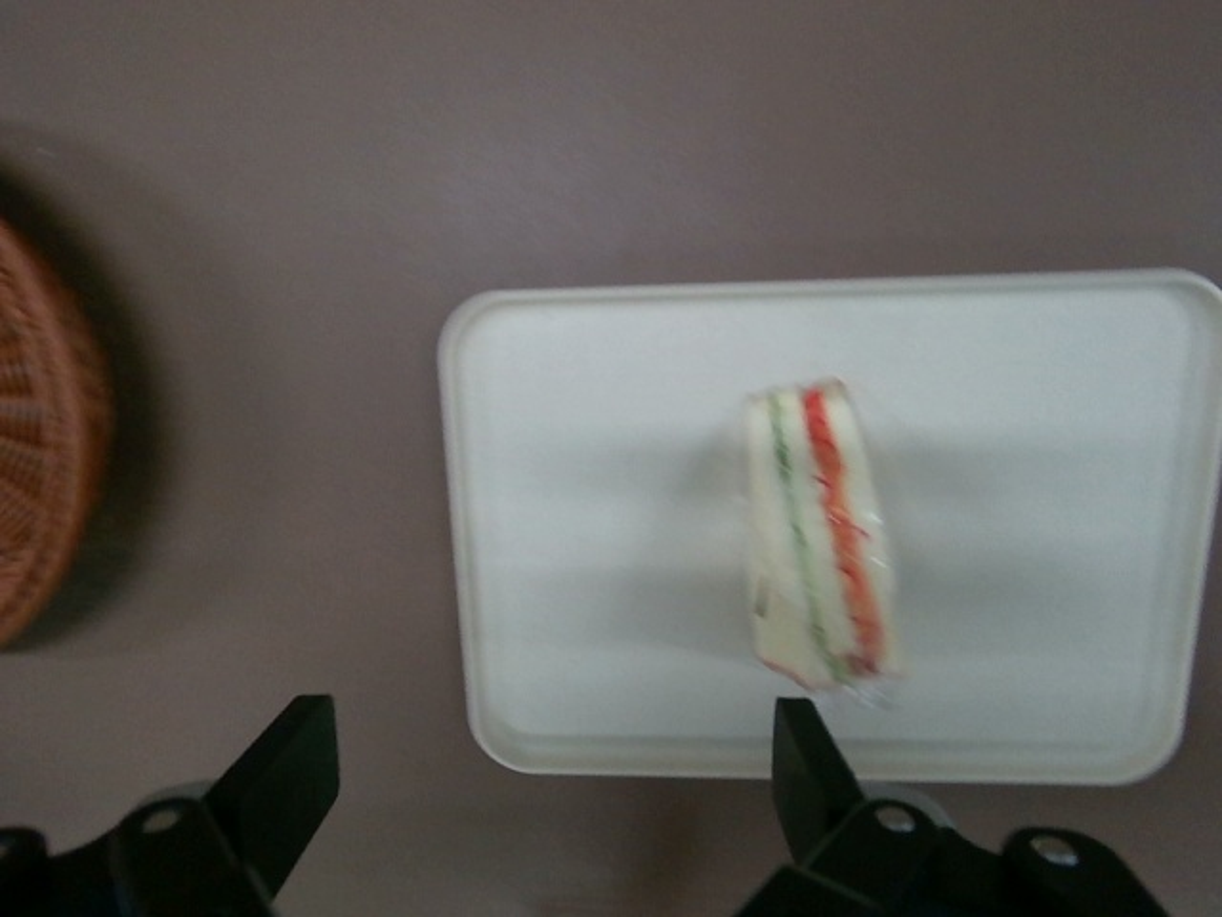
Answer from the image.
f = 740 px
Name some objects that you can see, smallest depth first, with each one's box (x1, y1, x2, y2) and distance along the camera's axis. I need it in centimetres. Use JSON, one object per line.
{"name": "brown wicker basket", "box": [0, 222, 113, 646], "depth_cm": 34.5}
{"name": "white plastic tray", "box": [441, 271, 1222, 783], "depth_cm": 36.7}

